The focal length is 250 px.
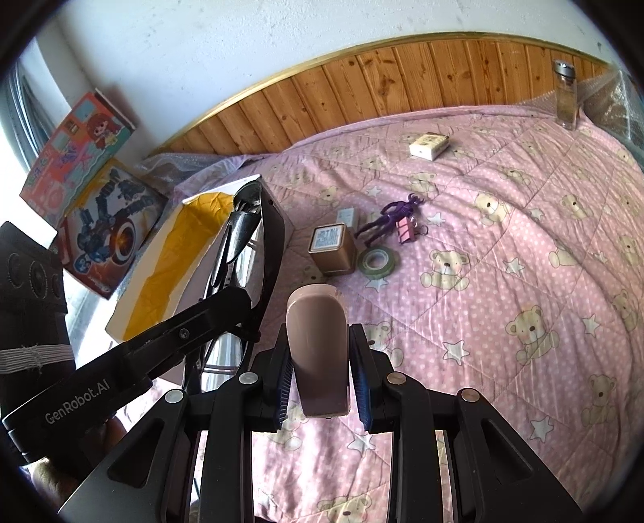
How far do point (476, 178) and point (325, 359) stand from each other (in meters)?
0.39

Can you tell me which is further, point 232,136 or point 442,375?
point 232,136

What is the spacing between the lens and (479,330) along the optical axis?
0.21 meters

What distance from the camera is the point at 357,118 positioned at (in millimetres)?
587

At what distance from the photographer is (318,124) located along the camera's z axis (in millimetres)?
623

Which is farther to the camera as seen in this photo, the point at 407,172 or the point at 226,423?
the point at 407,172

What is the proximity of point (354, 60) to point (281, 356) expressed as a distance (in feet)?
2.15

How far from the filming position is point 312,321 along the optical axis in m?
0.09

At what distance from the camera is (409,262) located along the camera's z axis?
0.30 m

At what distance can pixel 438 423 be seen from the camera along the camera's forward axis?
62 millimetres

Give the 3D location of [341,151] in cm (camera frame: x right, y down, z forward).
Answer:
(5.5, -27.8, 55.3)

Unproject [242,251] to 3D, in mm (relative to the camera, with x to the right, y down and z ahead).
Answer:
(-37, -7, 115)

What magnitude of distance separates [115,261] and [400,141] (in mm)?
930

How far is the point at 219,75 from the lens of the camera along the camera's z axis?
0.52 meters

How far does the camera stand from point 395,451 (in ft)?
0.17

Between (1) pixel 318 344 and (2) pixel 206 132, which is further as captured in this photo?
(2) pixel 206 132

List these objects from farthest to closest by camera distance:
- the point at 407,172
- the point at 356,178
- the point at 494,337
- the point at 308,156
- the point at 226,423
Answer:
the point at 308,156 → the point at 356,178 → the point at 407,172 → the point at 494,337 → the point at 226,423

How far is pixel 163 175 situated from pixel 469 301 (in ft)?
3.19

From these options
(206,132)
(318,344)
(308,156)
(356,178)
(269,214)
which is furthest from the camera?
(206,132)

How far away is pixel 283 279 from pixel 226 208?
19.1 cm

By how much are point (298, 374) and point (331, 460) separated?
6.89 inches

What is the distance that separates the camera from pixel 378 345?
24.9 centimetres

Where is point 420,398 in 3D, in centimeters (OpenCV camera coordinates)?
(3.3, 4.2, 6.6)
